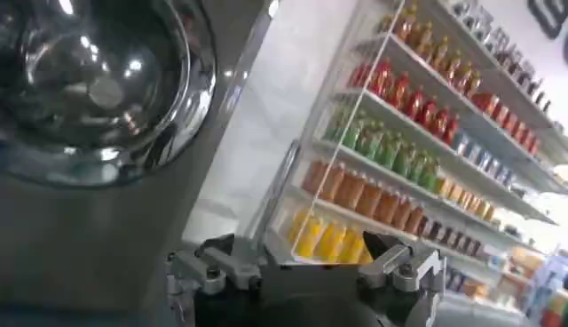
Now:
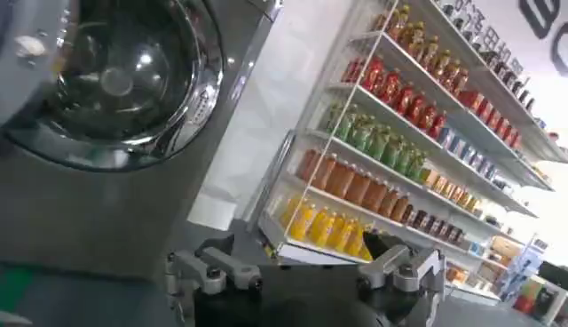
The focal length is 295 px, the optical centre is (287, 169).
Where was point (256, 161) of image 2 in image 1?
[259, 174]
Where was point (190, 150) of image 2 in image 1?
[182, 161]
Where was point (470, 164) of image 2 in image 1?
[487, 171]
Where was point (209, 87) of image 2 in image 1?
[200, 93]
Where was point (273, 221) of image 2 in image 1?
[279, 238]
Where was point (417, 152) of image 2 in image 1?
[430, 159]
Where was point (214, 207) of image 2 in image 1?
[214, 224]
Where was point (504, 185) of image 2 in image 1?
[523, 192]
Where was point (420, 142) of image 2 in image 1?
[433, 149]
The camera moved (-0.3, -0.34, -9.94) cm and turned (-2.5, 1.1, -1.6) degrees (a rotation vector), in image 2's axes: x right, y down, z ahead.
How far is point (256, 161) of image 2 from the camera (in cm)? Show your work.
Same point in image 1: (259, 174)
Lens distortion: small
Without the rotation = (259, 174) rotated by (2.5, -1.1, 1.6) degrees = (253, 160)
Shift in x = 253 - 256 = -3 px, too small to triangulate
Depth by eye ≈ 180.8 cm
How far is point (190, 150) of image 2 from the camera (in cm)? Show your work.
Same point in image 1: (182, 161)
Lens distortion: small
Without the rotation = (182, 161) rotated by (2.5, -1.1, 1.6) degrees = (176, 145)
Shift in x = 176 - 190 = -14 px
Pixels from centre = 176 - 287 = -111 px
Depth = (focal length * move right - pixels from centre * move ahead) / shift = (295 * (-0.3) - (-111) * (-9.94)) / (-14) = (-88.5 - 1103.34) / (-14) = -1191.84 / (-14) = 85.1 cm
